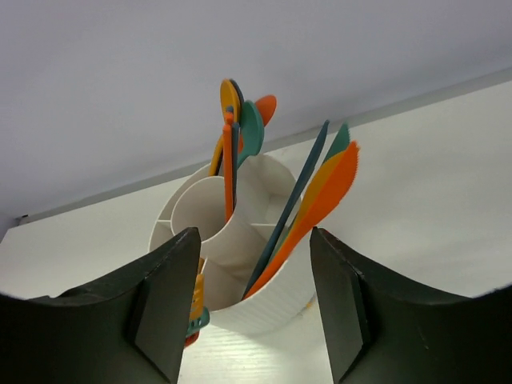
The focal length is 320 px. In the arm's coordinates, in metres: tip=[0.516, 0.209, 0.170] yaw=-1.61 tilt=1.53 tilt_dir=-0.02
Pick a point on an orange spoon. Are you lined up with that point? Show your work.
Orange spoon: at (331, 183)
Going straight down, the gripper lands at: (340, 325)
Gap right in the image ≈ 0.035 m (measured in the arm's xy plane; from this camera angle, the point appears left of the landing spot)
Gap up in the image ≈ 0.041 m
Image right, in the arm's axes = (cos(yaw), sin(yaw)) = (cos(-1.61), sin(-1.61)) = (-0.039, -0.999)
Image up, in the arm's axes = (-sin(yaw), cos(yaw)) = (0.999, -0.039)
Move = gap right · image right + gap up · image up = 0.035 · (-0.039, -0.999) + 0.041 · (0.999, -0.039) = (0.040, -0.037) m
Target = tip + move = (0.516, 0.209) + (0.040, -0.037) = (0.556, 0.172) m
Length of the move = √(0.040² + (-0.037)²) = 0.054 m
Lined up (within 0.02 m)? 0.054 ≥ 0.02, so no
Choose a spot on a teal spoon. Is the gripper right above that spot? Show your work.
Teal spoon: at (251, 122)
Going straight down, the gripper lands at: (340, 325)
Gap right in the image ≈ -0.012 m
Gap up in the image ≈ 0.113 m
Image right, in the arm's axes = (cos(yaw), sin(yaw)) = (cos(-1.61), sin(-1.61)) = (-0.039, -0.999)
Image up, in the arm's axes = (-sin(yaw), cos(yaw)) = (0.999, -0.039)
Move = gap right · image right + gap up · image up = -0.012 · (-0.039, -0.999) + 0.113 · (0.999, -0.039) = (0.113, 0.008) m
Target = tip + move = (0.516, 0.209) + (0.113, 0.008) = (0.629, 0.217) m
Length of the move = √(0.113² + 0.008²) = 0.113 m
Lined up (within 0.02 m)? 0.113 ≥ 0.02, so no
